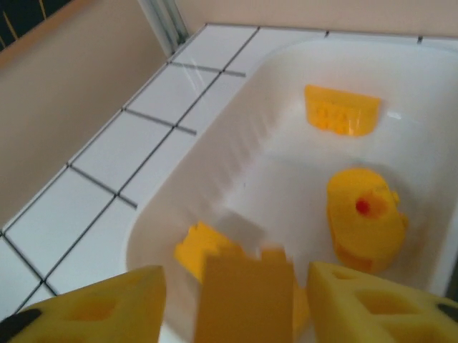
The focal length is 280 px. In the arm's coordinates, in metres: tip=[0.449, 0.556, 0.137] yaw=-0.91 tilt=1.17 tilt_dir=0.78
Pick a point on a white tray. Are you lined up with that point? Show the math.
White tray: at (179, 193)
Where the gripper would land if lowered vertically: (246, 292)
Gap right in the picture ≈ -0.058 m
Gap up in the picture ≈ 0.088 m
Picture right, in the arm's axes = (cos(yaw), sin(yaw)) = (cos(-0.91), sin(-0.91)) = (0.614, -0.790)
Picture up, in the arm's axes = (-sin(yaw), cos(yaw)) = (0.790, 0.614)
Move = gap right · picture right + gap up · picture up = -0.058 · (0.614, -0.790) + 0.088 · (0.790, 0.614) = (0.034, 0.100) m
New position = tip + move = (0.449, 0.556) + (0.034, 0.100) = (0.483, 0.656) m
Length of the move = √(0.034² + 0.100²) = 0.106 m
Lined up (within 0.02 m)? 0.106 ≥ 0.02, so no
